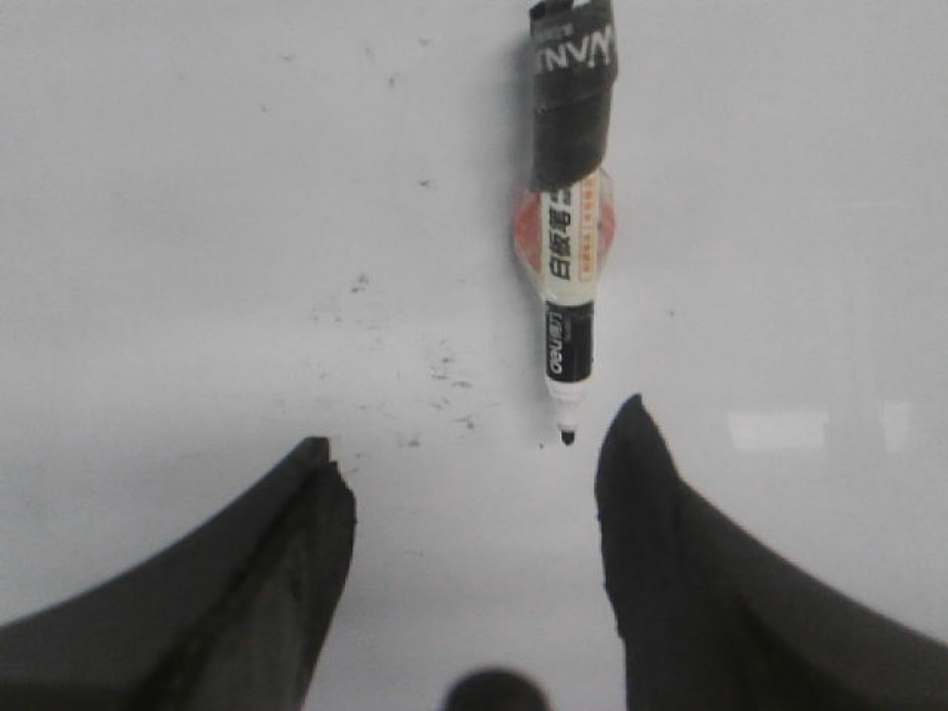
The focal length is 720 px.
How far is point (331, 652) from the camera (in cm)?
33.2
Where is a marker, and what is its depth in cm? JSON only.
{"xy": [565, 230], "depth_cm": 19.9}
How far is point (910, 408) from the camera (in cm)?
25.6
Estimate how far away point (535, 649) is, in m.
0.327
